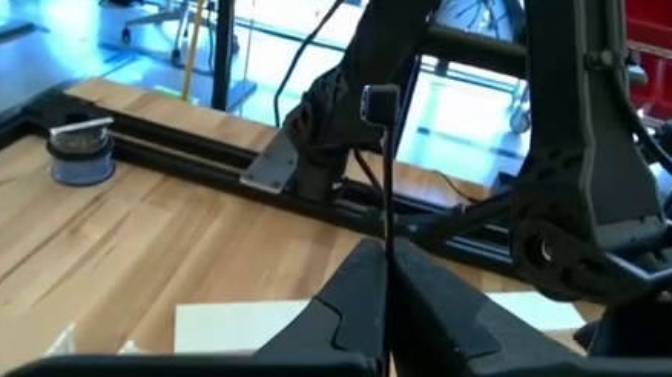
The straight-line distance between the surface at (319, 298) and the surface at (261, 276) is 0.440 m.
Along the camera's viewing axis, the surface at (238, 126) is 0.742 m out.
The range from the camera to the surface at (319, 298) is 0.076 m.
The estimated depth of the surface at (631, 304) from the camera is 0.263 m.
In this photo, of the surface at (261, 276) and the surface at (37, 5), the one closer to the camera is the surface at (261, 276).
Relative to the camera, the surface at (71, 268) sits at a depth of 0.464 m.
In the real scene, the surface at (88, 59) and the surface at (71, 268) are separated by 2.863 m, point to point.
